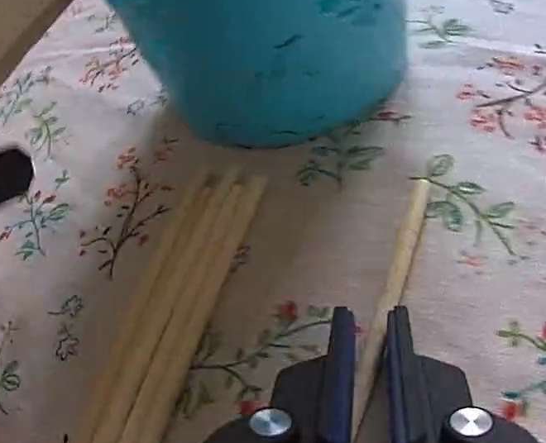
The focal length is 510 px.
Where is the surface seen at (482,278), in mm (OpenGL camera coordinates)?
(55, -16, -127)

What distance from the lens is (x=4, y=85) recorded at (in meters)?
0.283

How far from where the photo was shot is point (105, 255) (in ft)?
0.571

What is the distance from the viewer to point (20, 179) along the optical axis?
0.164 meters

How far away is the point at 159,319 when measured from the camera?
0.151m

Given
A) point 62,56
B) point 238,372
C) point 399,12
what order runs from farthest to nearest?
point 62,56
point 399,12
point 238,372

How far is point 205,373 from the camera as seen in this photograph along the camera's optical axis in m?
0.137

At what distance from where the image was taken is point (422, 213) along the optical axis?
146 mm

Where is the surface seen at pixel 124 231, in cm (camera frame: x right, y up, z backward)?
(-5.4, -0.4, -17.8)

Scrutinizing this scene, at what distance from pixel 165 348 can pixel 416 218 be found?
83 mm

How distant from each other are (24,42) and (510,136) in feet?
4.851

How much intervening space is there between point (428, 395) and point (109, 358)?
10.2 cm

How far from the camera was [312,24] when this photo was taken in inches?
5.52

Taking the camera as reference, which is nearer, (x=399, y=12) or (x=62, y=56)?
(x=399, y=12)

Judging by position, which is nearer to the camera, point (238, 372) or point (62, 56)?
point (238, 372)

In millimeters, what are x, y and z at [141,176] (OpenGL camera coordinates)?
(-51, 17, -193)

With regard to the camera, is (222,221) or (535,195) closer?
(535,195)

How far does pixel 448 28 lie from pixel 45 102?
0.206 meters

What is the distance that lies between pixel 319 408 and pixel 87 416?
3.49 inches

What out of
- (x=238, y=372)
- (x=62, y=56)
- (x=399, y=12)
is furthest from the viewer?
(x=62, y=56)

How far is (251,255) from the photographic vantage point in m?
0.156

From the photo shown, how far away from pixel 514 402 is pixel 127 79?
216 millimetres

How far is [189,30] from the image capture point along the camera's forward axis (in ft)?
0.459
